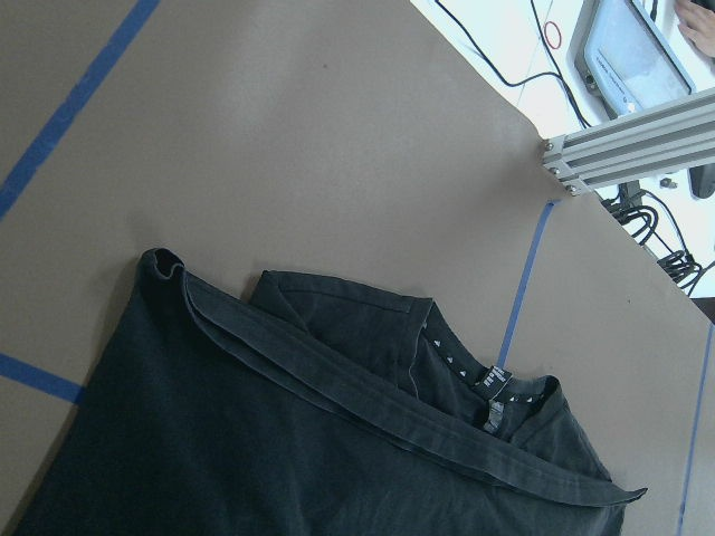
[request] Of the two, point column 460, row 353 and point column 198, row 398, which is closest to the camera?
(a) point column 460, row 353
(b) point column 198, row 398
[reply] (b) point column 198, row 398
[request] distance camera point column 245, row 348
(a) 33 cm
(b) 61 cm
[reply] (a) 33 cm
[request] From the camera, how far is point column 249, row 109?
(a) 76 cm
(b) 52 cm
(c) 25 cm
(d) 36 cm
[reply] (d) 36 cm
[request] What's the spatial distance between point column 245, row 348 and point column 161, row 469?
(a) 2 cm
(b) 8 cm
(c) 4 cm
(d) 18 cm
[reply] (b) 8 cm
[request] Say the depth of point column 520, row 132.
(a) 28 cm
(b) 53 cm
[reply] (b) 53 cm
